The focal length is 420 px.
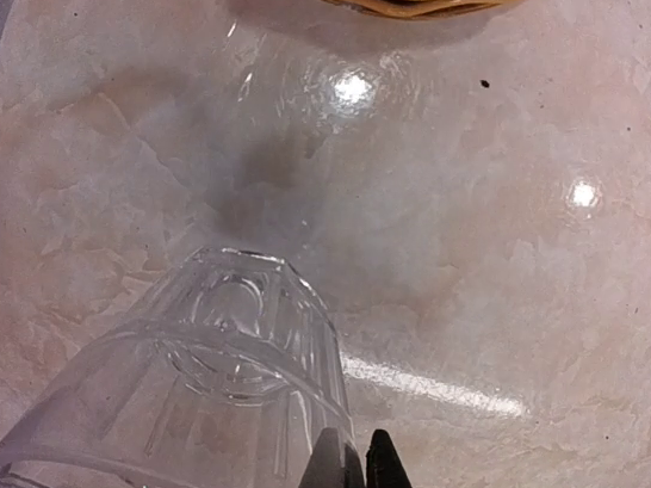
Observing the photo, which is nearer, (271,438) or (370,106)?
(370,106)

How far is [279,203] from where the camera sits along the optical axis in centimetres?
20.0

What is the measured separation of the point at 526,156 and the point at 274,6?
0.475ft

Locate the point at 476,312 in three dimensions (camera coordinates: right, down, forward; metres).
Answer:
(0.081, 0.037, 0.217)

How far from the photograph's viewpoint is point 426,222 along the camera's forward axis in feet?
0.67

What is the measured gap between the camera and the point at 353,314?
0.22 meters

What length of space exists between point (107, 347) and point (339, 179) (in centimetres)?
16.2

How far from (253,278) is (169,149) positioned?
0.250 feet

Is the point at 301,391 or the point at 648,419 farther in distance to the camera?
the point at 648,419

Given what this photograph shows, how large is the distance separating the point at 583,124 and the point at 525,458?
225 mm

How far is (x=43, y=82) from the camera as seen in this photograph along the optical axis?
0.593 ft

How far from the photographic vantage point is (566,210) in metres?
0.20

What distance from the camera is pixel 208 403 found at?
0.22 m

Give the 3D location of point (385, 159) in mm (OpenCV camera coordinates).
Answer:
(28, -40, 195)

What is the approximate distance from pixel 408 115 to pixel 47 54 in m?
0.19

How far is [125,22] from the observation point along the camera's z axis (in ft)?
0.57

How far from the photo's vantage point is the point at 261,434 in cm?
22.4

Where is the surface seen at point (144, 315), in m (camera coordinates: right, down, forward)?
(-0.098, 0.039, 0.213)

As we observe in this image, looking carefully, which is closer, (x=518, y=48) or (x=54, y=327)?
(x=518, y=48)

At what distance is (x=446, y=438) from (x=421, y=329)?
8.4 centimetres

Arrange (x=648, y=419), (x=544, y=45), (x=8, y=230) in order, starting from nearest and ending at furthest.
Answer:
(x=544, y=45) < (x=8, y=230) < (x=648, y=419)

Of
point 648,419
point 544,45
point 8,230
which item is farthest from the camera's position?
point 648,419

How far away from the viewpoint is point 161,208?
200 mm
